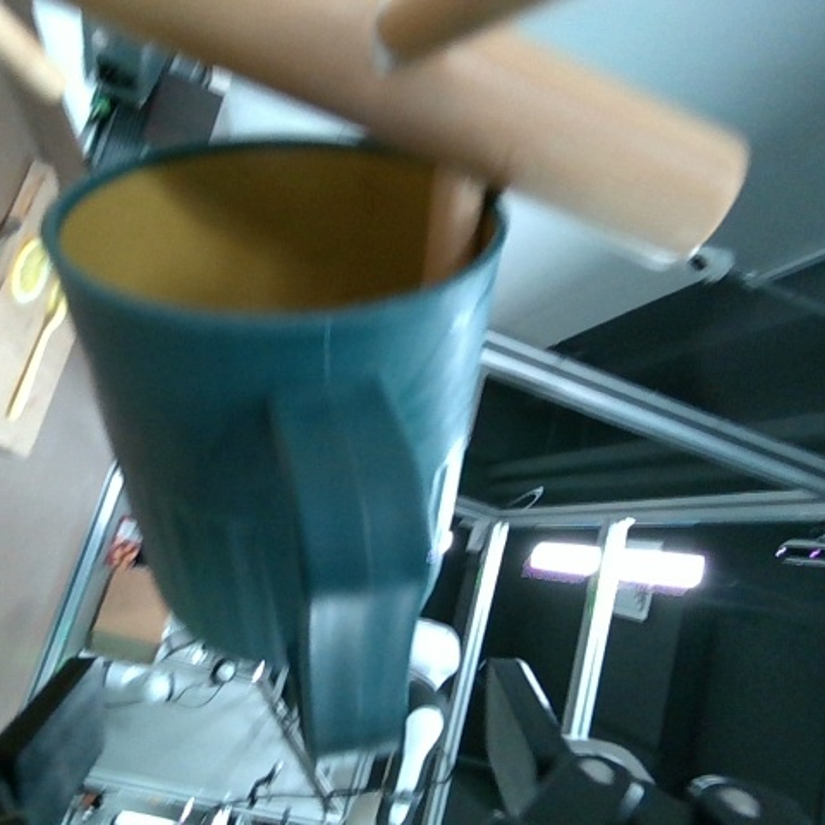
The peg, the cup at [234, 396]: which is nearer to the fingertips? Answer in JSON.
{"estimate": "cup"}
